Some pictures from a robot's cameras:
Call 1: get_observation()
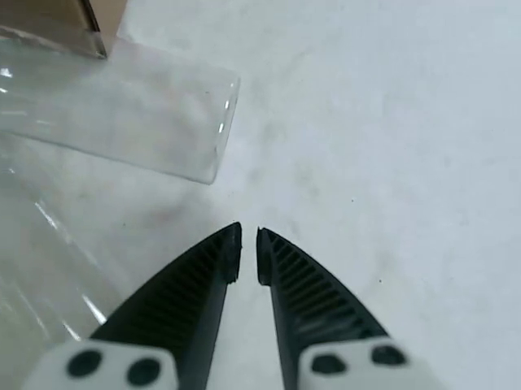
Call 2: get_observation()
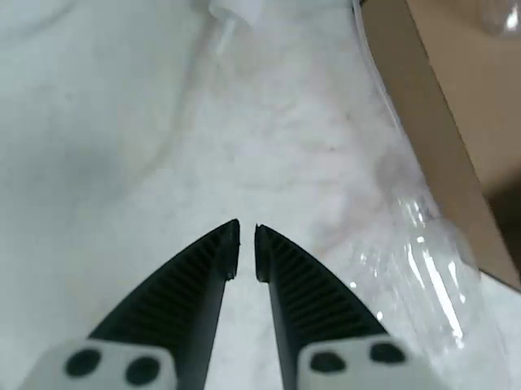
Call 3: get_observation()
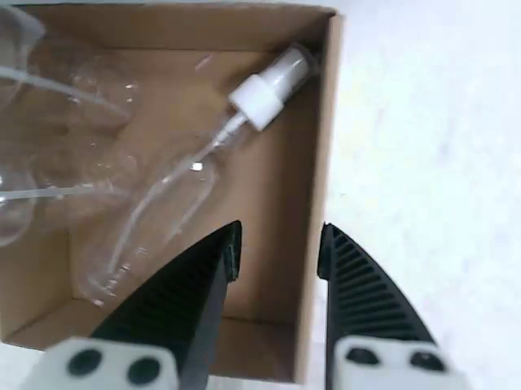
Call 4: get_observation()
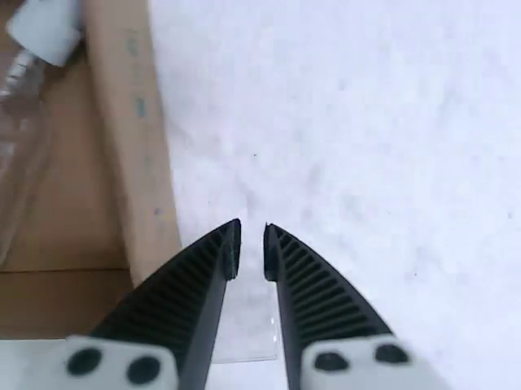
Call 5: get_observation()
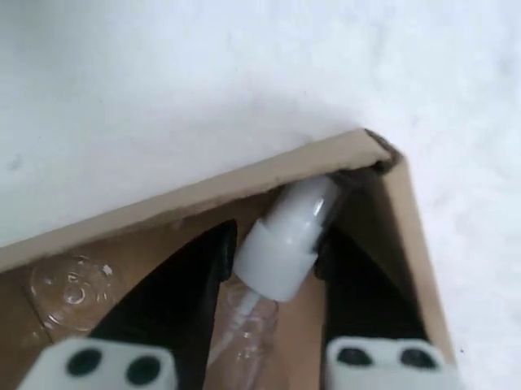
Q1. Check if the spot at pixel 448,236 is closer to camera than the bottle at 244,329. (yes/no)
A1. Yes.

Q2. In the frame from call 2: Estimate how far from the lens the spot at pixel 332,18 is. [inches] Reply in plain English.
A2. Along the camera's viewing axis, the spot at pixel 332,18 is 7.7 inches out.

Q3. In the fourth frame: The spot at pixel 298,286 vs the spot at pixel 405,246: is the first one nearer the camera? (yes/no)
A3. Yes.

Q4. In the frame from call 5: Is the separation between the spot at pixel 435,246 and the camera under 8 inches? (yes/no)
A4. Yes.

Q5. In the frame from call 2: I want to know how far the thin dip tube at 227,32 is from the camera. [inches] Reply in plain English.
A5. The distance from the camera to the thin dip tube at 227,32 is 7.6 inches.

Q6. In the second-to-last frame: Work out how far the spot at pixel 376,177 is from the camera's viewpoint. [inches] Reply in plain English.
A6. Seen from the camera, the spot at pixel 376,177 lies at a depth of 7.3 inches.

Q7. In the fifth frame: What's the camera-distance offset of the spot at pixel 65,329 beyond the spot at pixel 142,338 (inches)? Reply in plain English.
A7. Subtracting the depth of the spot at pixel 142,338 from that of the spot at pixel 65,329 gives 3.2 inches.

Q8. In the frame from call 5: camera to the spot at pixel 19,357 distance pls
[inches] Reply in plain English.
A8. Measured from the camera, the spot at pixel 19,357 is 6.8 inches away.

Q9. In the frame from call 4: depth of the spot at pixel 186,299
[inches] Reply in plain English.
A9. In camera coordinates, the spot at pixel 186,299 has a depth of 3.8 inches.

